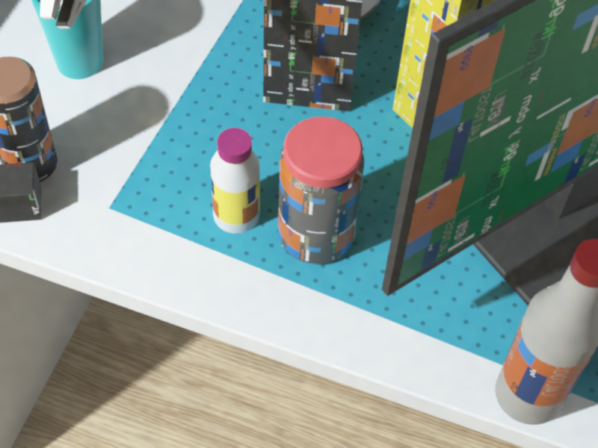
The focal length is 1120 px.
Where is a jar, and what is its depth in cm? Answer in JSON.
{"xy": [319, 189], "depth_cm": 93.5}
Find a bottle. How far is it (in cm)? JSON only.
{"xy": [235, 182], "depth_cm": 98.5}
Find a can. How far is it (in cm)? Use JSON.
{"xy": [24, 119], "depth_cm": 99.2}
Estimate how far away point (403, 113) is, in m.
1.13
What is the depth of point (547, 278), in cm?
102.6
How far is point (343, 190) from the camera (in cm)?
93.9
